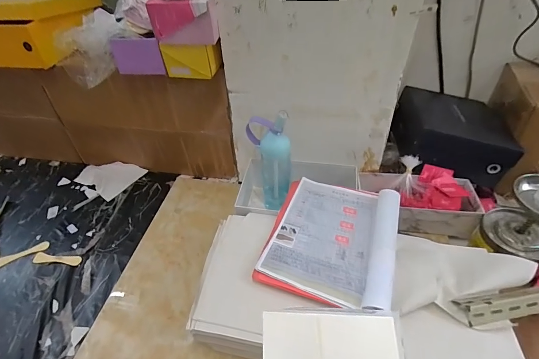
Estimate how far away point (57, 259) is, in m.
0.918
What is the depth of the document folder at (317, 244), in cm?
69.8
